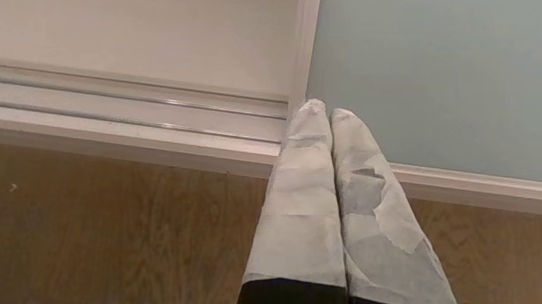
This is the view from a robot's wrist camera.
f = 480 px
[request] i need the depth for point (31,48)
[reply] about 769 mm
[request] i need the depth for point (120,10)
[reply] about 803 mm
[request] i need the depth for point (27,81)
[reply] about 752 mm
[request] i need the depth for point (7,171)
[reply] about 764 mm
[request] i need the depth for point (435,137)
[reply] about 609 mm
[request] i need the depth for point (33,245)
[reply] about 718 mm
